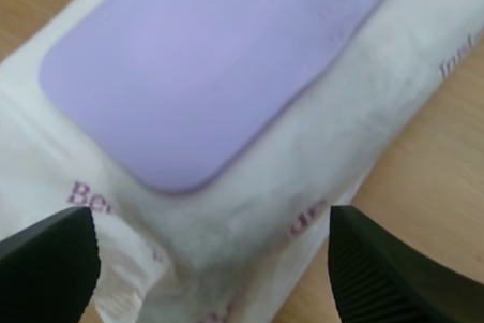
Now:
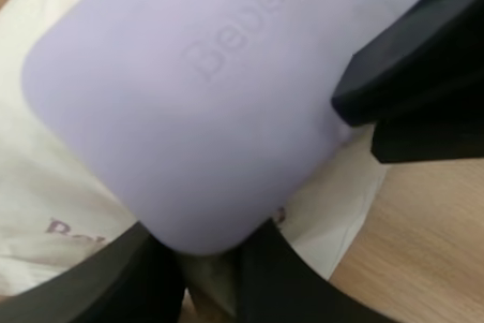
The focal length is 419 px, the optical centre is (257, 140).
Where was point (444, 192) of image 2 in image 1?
[427, 220]
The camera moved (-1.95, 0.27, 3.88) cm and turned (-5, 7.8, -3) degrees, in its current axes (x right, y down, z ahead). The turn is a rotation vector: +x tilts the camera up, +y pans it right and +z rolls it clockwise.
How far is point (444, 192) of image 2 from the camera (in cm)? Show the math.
In image 1: (427, 220)
Lens distortion: small
Corrected for the turn = (427, 220) rotated by (5, -7.8, 3) degrees = (359, 187)
Disparity in x = 359 − 444 = -85 px
Pixels from centre = 359 − 257 = 102 px
Depth = (focal length × move right − pixels from centre × move ahead) / disparity = (419 × (-1.95) − 102 × 3.88) / (-85) = (-817.05 − 395.76) / (-85) = -1212.81 / (-85) = 14.3 cm
